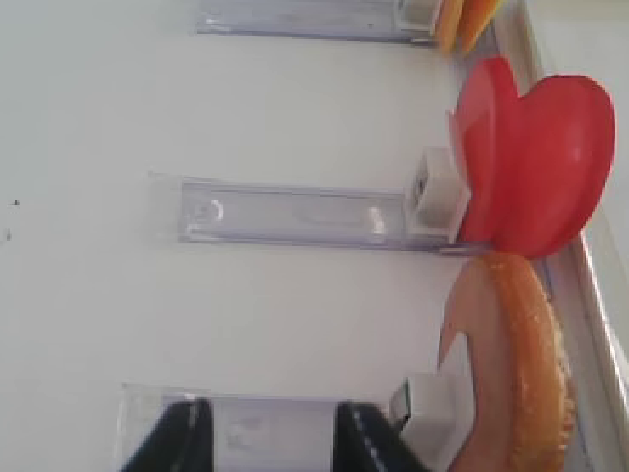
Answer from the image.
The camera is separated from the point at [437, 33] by 48 cm.
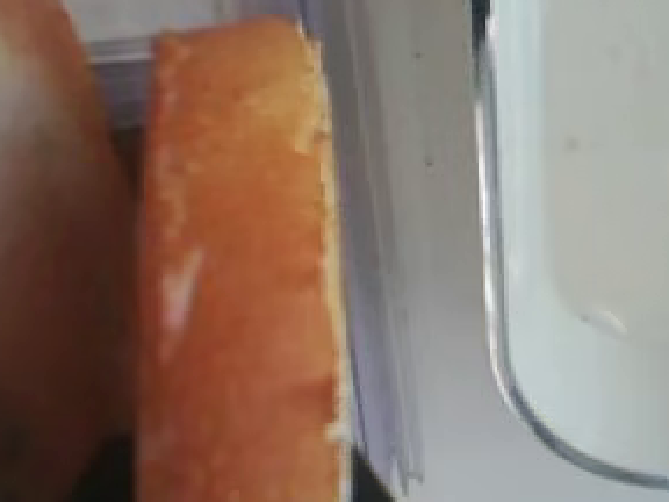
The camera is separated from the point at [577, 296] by 19 cm.
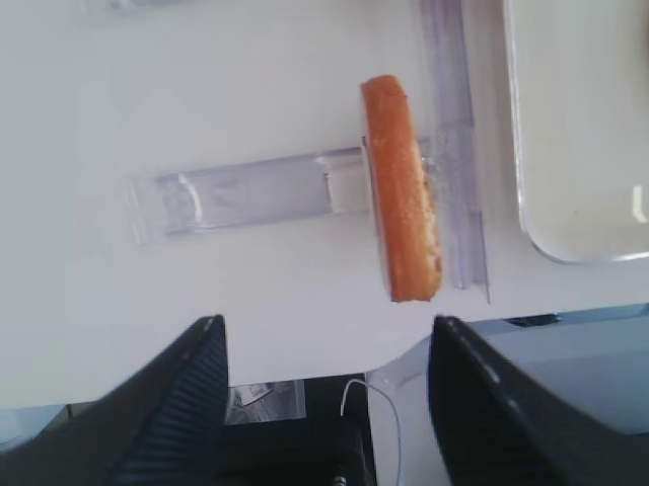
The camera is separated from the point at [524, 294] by 28 cm.
